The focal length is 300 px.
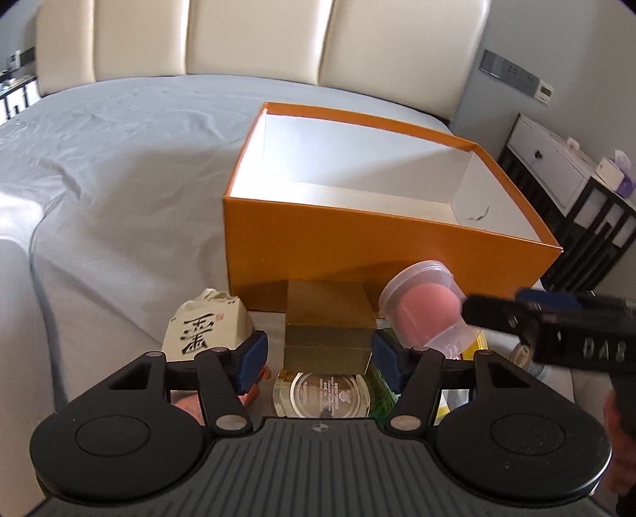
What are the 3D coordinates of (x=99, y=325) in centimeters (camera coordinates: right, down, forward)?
(-20.5, 5.6, 21.5)

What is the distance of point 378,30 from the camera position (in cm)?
66.7

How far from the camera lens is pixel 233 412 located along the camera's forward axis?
0.065 meters

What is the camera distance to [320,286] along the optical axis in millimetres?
221

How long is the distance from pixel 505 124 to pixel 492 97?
0.126m

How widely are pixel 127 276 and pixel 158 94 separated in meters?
0.708

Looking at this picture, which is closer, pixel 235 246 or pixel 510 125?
pixel 235 246

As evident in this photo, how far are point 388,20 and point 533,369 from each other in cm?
92.8

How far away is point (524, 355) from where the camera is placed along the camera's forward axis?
0.794 feet

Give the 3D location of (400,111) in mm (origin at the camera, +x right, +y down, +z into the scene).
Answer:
(239, -461, 781)

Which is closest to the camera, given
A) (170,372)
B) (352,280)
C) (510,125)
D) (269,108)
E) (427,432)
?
(427,432)

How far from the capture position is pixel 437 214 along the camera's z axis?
0.411 m

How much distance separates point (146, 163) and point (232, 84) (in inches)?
20.22

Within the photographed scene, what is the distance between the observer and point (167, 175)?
1.257 feet

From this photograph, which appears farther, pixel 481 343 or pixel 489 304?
pixel 481 343

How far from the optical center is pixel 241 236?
19.4 cm

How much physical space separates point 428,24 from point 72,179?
978mm

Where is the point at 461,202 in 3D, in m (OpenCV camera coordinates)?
(0.210, -0.094, 0.400)

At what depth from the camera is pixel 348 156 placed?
0.375m

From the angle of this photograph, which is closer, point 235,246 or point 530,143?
point 235,246

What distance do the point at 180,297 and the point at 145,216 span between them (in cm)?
14.0

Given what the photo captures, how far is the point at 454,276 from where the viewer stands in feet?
0.751

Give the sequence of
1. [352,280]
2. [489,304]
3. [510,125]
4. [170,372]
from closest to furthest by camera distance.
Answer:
[170,372] < [489,304] < [352,280] < [510,125]
